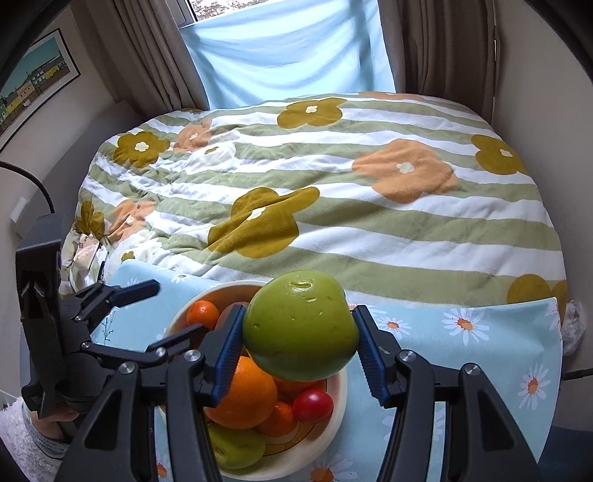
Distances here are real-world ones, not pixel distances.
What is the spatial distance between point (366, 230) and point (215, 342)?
439mm

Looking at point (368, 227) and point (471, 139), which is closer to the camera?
point (368, 227)

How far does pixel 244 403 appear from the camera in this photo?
120mm

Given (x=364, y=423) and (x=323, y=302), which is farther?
(x=364, y=423)

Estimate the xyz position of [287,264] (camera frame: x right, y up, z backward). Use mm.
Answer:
(-18, -49, -477)

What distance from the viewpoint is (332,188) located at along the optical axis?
1.784 ft

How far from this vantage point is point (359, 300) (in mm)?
399

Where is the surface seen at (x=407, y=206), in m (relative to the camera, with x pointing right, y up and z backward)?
(0.252, 0.080, -0.485)

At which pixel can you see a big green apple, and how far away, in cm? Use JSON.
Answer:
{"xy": [300, 330], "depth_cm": 8.6}

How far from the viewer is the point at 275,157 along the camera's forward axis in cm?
71.1

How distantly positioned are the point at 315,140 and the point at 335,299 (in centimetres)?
70.7

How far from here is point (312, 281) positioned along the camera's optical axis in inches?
3.83

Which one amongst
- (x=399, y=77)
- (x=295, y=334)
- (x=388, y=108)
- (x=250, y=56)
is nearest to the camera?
(x=295, y=334)

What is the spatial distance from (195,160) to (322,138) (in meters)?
0.51

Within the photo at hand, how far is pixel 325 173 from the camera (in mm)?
613

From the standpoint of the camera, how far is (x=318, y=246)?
0.48 m

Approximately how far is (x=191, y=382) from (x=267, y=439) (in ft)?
0.53

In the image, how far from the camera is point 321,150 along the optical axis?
2.201 feet

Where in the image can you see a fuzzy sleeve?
(29, 440)
